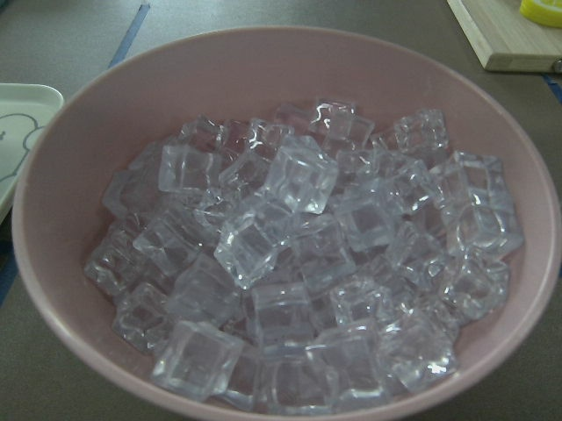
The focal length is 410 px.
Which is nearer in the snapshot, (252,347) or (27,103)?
(252,347)

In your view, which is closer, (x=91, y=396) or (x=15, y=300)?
(x=91, y=396)

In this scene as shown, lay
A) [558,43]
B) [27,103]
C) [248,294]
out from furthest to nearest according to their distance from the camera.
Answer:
[558,43]
[27,103]
[248,294]

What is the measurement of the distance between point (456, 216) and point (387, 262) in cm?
3.5

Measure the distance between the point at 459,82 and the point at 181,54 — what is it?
0.456 feet

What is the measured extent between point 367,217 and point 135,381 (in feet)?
0.40

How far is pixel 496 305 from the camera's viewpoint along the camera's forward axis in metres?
0.15

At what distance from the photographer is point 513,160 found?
17.0 cm

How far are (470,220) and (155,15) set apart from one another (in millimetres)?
399

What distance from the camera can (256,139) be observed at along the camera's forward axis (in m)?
0.22

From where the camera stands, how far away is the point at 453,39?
41.6 centimetres

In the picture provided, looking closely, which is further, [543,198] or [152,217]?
[152,217]

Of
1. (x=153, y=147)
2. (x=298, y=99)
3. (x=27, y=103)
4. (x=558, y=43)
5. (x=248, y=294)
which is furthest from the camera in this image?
(x=558, y=43)

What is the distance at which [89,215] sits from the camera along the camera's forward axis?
185mm

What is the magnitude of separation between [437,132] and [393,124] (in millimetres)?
27

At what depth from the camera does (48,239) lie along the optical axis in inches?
6.03

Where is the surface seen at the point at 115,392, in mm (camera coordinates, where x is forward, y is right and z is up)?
(191, -78, -84)

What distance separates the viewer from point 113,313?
16.7 centimetres

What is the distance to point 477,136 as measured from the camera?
7.40 inches

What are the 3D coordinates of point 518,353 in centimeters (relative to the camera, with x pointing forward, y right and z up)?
(20.9, 12.2, -7.2)

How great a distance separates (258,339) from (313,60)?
0.15 metres

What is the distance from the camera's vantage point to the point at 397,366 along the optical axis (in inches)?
5.31

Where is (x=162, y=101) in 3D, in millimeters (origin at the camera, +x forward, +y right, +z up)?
(217, -63, 59)
